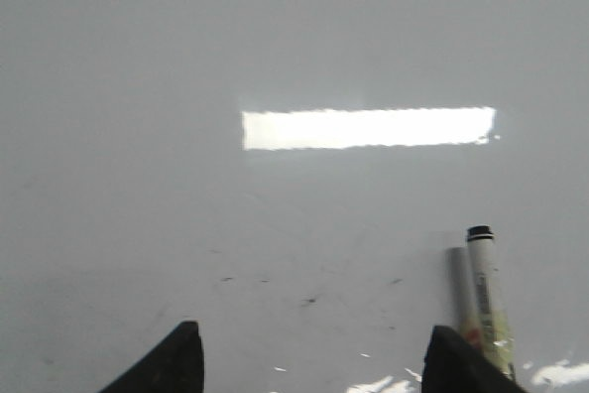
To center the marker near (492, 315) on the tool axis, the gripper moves 10.3 centimetres right and 8.0 centimetres down.
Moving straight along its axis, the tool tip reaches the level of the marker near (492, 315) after 14.8 centimetres.
